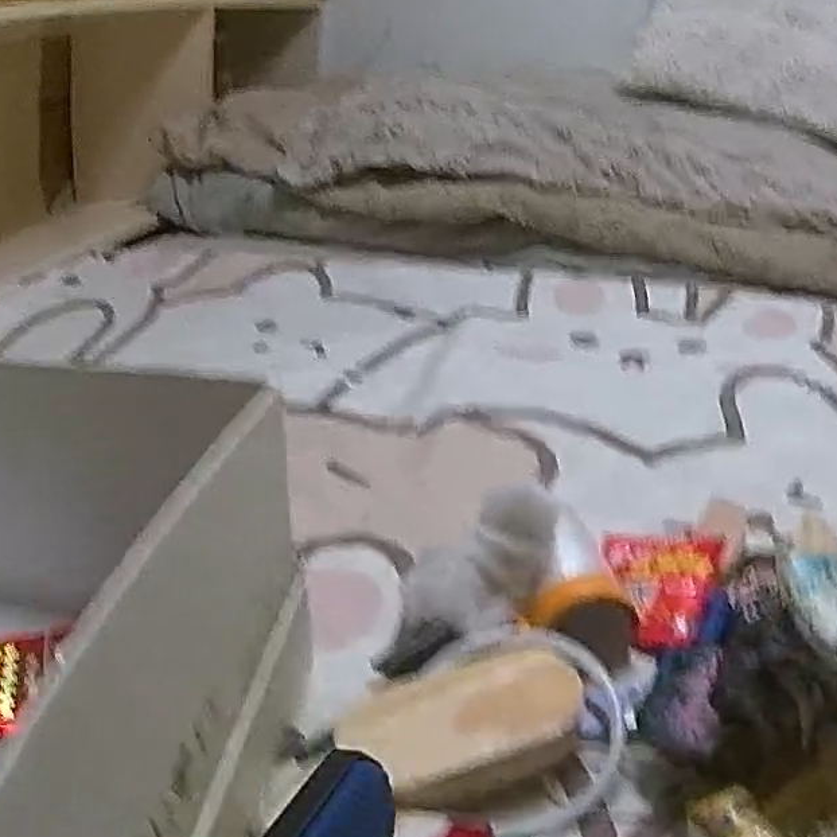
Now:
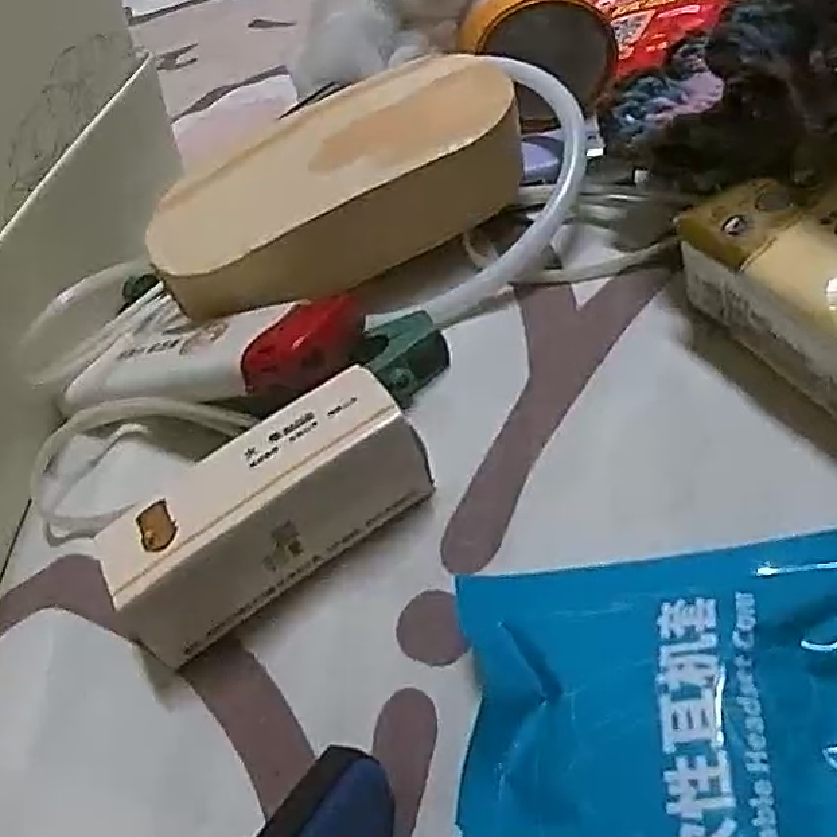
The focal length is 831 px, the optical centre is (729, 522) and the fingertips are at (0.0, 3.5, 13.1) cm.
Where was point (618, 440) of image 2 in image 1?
out of view
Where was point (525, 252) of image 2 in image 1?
[587, 802]
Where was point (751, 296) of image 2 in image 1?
out of view
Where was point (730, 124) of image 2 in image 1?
[721, 748]
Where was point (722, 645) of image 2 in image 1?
out of view
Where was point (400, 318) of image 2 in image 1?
[512, 834]
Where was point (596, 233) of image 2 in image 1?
[628, 784]
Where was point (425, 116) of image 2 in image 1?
[527, 698]
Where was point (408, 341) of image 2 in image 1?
out of view
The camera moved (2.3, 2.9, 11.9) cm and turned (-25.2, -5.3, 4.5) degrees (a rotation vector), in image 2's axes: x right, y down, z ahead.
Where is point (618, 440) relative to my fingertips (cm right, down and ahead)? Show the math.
In image 1: out of view, so can't triangulate
Estimated depth ≈ 14.1 cm
Right of the camera = (x - centre x) × depth / focal length = (618 - 729) × 14.1 / 831 = -1.9 cm
Down from the camera = (y - centre y) × depth / focal length = (440 - 522) × 14.1 / 831 = -1.4 cm
From the fingertips = (right, down, depth) - fingertips = (-1.9, -1.4, 14.1) - (0.0, 3.5, 13.1) = (-1.9, -4.9, 1.0) cm
Between the fingers? no
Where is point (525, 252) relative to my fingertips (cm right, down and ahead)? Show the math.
In image 1: (587, 802)
Lens distortion: too large to triangulate
Estimated depth ≈ 15.9 cm
Right of the camera ≈ -4.1 cm
Down from the camera ≈ -5.5 cm
From the fingertips = (right, down, depth) - fingertips = (-4.1, -5.5, 15.9) - (0.0, 3.5, 13.1) = (-4.1, -9.0, 2.8) cm
Between the fingers? no
